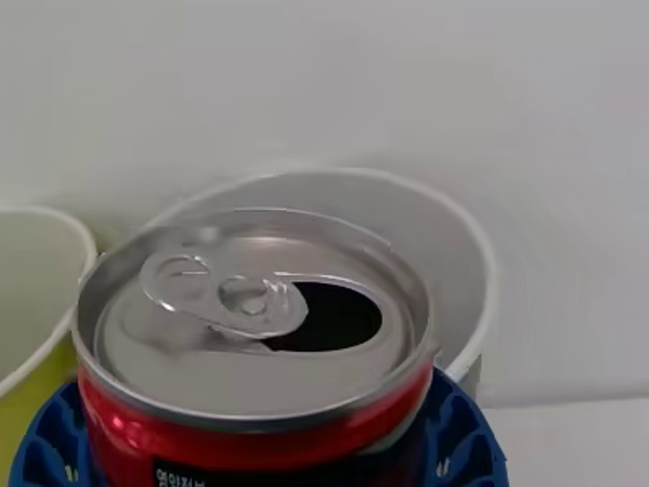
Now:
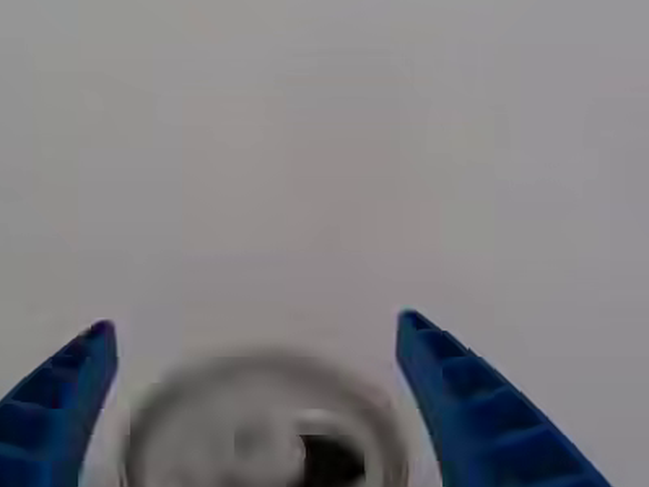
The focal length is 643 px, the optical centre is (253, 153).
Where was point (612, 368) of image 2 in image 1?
[480, 46]
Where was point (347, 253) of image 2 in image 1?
[304, 5]
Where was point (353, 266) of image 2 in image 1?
[310, 13]
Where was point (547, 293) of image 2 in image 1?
[429, 4]
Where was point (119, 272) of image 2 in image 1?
[168, 50]
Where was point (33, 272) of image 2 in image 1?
[114, 64]
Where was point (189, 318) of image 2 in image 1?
[216, 71]
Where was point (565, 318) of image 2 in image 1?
[443, 18]
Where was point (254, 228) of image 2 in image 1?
[245, 1]
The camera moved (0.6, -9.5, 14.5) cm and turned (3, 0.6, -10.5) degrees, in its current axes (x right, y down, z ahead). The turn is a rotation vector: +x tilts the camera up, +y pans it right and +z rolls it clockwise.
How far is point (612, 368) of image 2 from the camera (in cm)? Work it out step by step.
In image 1: (480, 46)
Lens distortion: small
With the camera's turn undone = (480, 46) rotated by (-3, -0.6, 10.5) degrees = (484, 122)
Parallax in y = 122 - 368 = -246 px
Pixels from centre = 122 - 153 = -31 px
Depth = (focal length * move down - pixels from centre * move ahead) / parallax = (643 * (-9.5) - (-31) * 14.5) / (-246) = (-6108.5 - (-449.5)) / (-246) = -5659 / (-246) = 23.0 cm
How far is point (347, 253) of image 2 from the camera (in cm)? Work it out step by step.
In image 1: (304, 5)
Lens distortion: small
With the camera's turn undone = (304, 5) rotated by (-3, -0.6, 10.5) degrees = (320, 51)
Parallax in y = 51 - 253 = -202 px
Pixels from centre = 51 - 153 = -102 px
Depth = (focal length * move down - pixels from centre * move ahead) / parallax = (643 * (-9.5) - (-102) * 14.5) / (-202) = (-6108.5 - (-1479)) / (-202) = -4629.5 / (-202) = 22.9 cm
